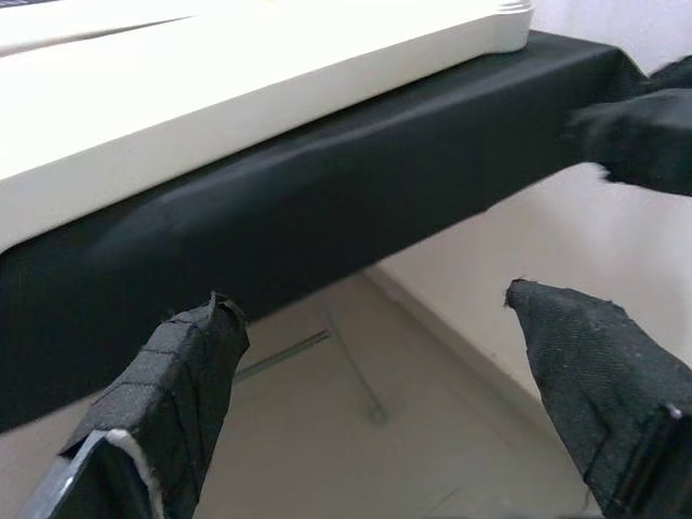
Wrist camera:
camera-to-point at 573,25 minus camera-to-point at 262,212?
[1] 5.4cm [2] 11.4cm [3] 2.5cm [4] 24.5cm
4
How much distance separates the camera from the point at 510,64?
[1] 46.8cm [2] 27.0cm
2
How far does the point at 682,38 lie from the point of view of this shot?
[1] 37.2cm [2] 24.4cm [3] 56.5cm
1
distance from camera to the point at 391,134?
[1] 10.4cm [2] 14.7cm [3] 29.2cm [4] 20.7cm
4
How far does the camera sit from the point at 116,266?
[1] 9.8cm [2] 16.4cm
2
